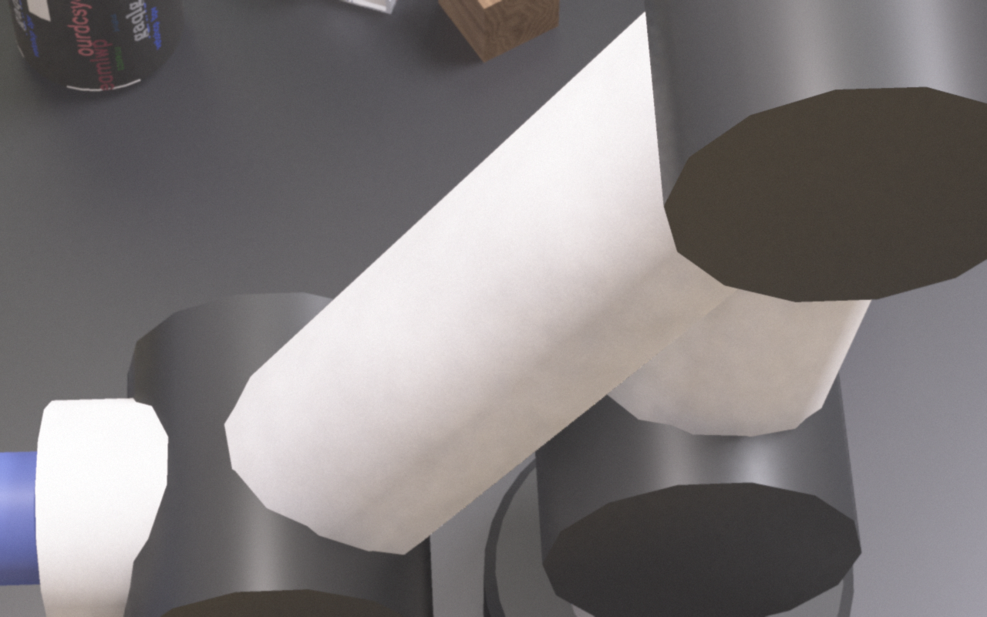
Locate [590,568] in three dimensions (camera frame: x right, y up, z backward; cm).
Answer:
(2.9, -7.7, -90.7)

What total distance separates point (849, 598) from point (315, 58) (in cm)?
31.1

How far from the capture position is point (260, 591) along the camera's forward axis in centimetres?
89.0

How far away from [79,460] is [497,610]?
0.163 meters

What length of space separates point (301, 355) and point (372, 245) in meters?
0.241

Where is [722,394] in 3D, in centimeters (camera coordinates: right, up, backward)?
(6.4, -2.4, -85.5)

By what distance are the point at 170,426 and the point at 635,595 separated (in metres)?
0.150

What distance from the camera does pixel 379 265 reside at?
874 millimetres

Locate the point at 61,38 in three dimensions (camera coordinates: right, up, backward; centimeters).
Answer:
(-16.0, 10.0, -113.3)

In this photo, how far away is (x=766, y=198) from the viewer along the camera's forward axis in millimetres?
743

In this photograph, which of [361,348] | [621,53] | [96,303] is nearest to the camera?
[621,53]

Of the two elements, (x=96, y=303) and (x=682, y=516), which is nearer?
(x=682, y=516)

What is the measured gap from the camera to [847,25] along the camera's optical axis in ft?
2.348

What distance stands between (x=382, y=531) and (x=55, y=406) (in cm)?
12.0

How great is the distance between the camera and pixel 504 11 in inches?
45.43

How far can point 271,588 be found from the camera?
0.890 m

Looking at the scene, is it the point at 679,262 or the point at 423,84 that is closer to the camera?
the point at 679,262

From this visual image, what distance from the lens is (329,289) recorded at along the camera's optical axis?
1119 millimetres

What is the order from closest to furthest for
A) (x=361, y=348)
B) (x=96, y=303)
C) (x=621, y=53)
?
(x=621, y=53)
(x=361, y=348)
(x=96, y=303)

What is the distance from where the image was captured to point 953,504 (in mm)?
1073

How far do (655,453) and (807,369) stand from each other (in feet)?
0.173

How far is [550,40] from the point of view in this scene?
117.9 cm
